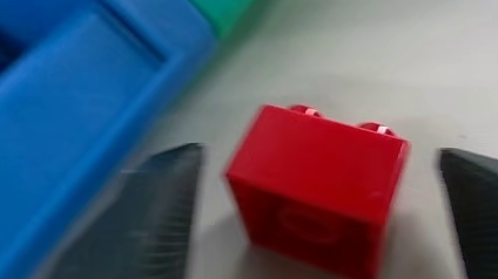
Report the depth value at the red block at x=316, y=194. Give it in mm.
92mm.

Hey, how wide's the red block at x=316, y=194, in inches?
1.3in.

